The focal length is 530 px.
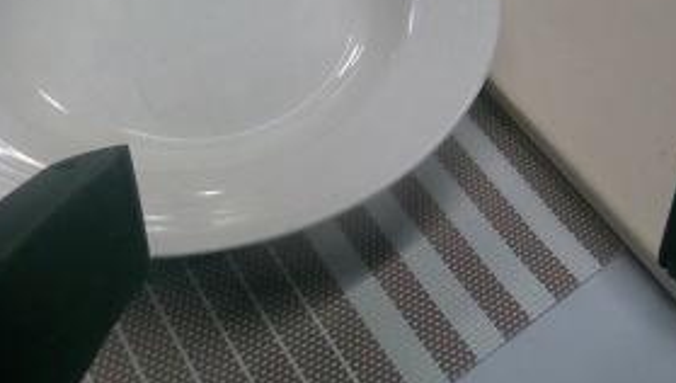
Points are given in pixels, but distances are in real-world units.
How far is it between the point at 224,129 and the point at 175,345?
0.07 metres

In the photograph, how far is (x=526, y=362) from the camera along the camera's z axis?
0.16 m

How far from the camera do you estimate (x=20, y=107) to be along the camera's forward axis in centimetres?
17.6

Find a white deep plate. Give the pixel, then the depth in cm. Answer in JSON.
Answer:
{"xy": [195, 56], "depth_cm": 19.9}

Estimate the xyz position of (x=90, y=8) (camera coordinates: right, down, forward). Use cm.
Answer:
(-9.2, -6.9, 20.6)

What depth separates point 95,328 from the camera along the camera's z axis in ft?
0.25

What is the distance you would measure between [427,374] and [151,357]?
0.268 feet

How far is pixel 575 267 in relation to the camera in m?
0.17

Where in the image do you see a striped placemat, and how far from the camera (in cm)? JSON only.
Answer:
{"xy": [342, 333], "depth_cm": 16.0}

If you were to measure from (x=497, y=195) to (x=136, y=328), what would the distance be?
12.6cm

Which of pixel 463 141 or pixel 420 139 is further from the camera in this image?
pixel 463 141

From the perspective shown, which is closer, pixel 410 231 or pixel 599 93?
pixel 410 231

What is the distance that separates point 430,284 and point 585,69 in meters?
0.12

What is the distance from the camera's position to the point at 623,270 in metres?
0.17

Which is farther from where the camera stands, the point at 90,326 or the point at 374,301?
the point at 374,301

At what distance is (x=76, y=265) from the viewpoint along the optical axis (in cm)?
7.2

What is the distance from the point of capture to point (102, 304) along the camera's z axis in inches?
3.04

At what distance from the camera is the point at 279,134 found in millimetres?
183

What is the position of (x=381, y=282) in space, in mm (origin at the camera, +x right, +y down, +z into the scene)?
(14, 29, 168)
